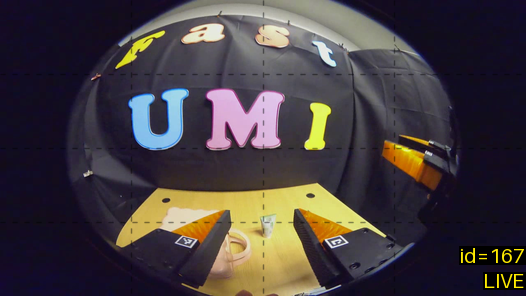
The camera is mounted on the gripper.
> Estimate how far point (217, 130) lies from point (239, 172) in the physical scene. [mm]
Approx. 231 millimetres
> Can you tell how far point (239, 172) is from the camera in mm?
Approx. 576 millimetres
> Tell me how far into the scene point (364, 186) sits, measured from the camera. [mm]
Approx. 574 millimetres
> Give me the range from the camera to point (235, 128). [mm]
Approx. 500 millimetres
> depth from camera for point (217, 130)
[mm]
Approx. 488 millimetres
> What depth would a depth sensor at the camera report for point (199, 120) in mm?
Approx. 463 millimetres
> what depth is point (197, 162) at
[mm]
Approx. 518 millimetres
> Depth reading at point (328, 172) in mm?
Approx. 669 millimetres
